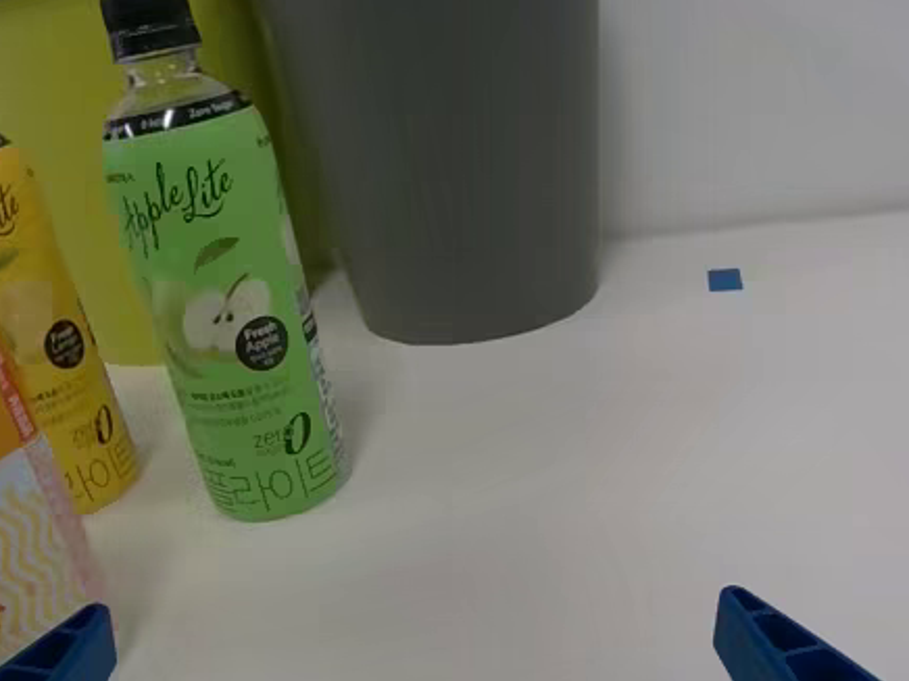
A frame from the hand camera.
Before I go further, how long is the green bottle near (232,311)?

~19.9 cm

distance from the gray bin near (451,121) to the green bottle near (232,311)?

~17.9 cm

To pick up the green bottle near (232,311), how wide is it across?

~6.1 cm

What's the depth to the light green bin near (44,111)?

~45.9 cm

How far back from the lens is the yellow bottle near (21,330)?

~33.7 cm

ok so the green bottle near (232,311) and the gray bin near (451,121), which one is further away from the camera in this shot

the gray bin

